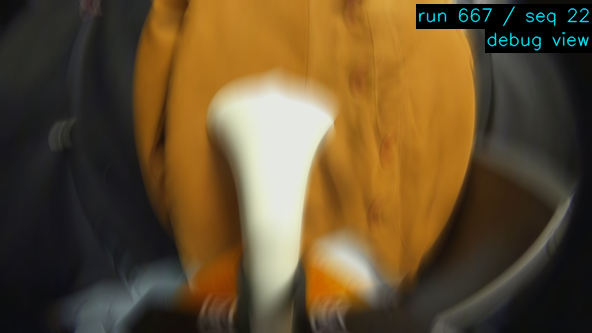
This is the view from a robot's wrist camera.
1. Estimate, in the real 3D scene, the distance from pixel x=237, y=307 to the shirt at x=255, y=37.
About 227 mm
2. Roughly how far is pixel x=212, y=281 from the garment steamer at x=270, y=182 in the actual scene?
About 74 mm
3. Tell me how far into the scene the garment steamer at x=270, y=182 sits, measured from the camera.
About 122 mm
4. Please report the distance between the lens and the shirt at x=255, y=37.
About 161 mm
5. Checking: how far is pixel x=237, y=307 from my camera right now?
About 71 mm
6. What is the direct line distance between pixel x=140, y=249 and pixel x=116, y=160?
About 570 mm
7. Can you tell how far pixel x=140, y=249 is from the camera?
About 781 mm
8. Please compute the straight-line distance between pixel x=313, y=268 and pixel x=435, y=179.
About 180 mm
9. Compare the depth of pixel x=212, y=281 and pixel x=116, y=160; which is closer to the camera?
Pixel x=212, y=281
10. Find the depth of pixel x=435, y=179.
About 204 mm
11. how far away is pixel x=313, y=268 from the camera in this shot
About 115 mm
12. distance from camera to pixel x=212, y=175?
About 191 mm
